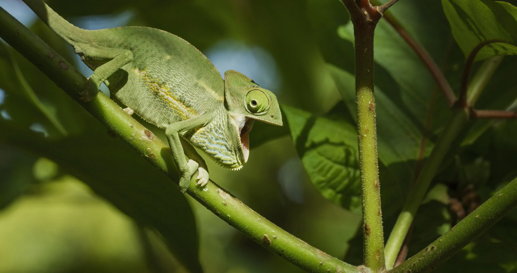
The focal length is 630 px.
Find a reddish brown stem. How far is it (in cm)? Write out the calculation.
Pixel: (425, 60)
Endpoints: (389, 13), (455, 100)
Span in the image = √((455 - 389)² + (100 - 13)²) = 109 px
Real span ≈ 7.0 cm
Distance from the camera = focal length × real span / span in the image = 630 × 7.0 / 109 = 40.5 cm
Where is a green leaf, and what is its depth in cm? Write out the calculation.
Pixel: (328, 156)
Endpoints: (292, 107), (360, 211)
Span in the image = √((360 - 292)² + (211 - 107)²) = 124 px
Real span ≈ 7.9 cm
Distance from the camera = focal length × real span / span in the image = 630 × 7.9 / 124 = 40.1 cm
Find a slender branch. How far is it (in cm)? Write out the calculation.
Pixel: (433, 168)
Endpoints: (386, 266), (488, 62)
Span in the image = √((488 - 386)² + (266 - 62)²) = 228 px
Real span ≈ 13.3 cm
Distance from the camera = focal length × real span / span in the image = 630 × 13.3 / 228 = 36.8 cm
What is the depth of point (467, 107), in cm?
38.1
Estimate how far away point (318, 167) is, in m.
0.395
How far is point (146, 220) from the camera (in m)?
0.415
